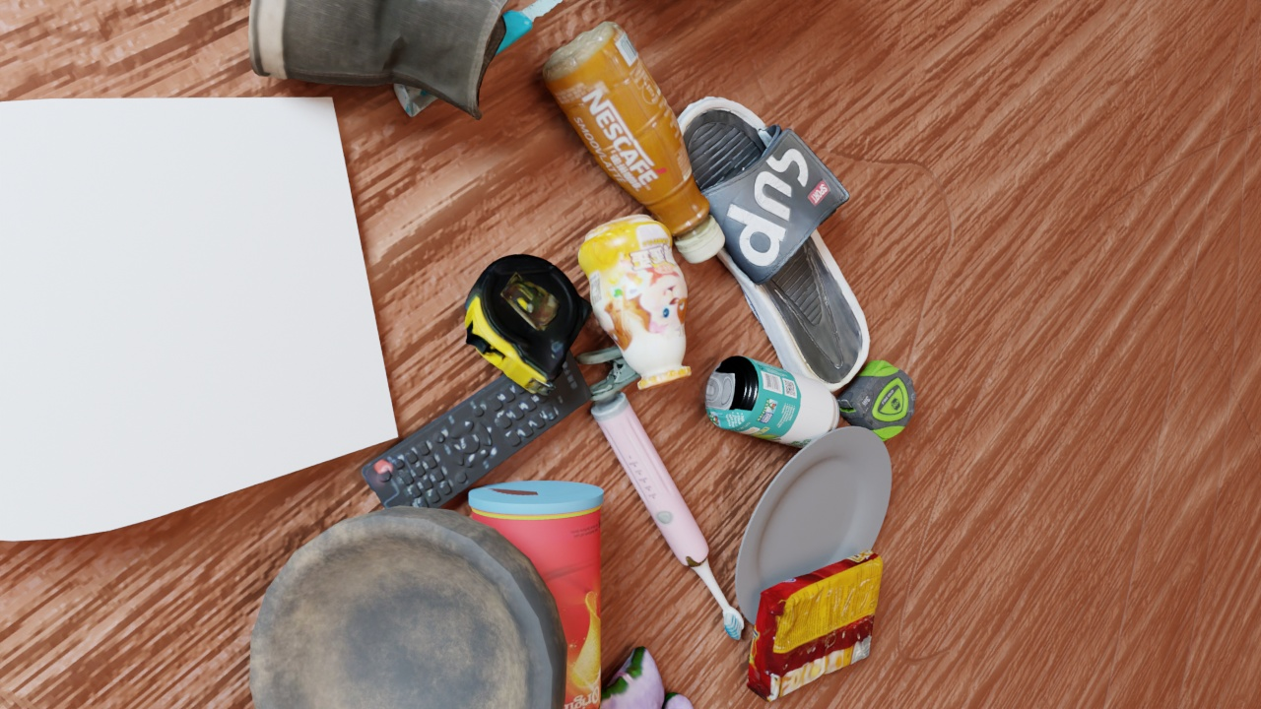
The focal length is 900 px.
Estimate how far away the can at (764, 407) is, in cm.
67.8
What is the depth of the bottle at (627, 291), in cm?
58.3
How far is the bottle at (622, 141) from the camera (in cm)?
59.4
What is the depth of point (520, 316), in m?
0.522
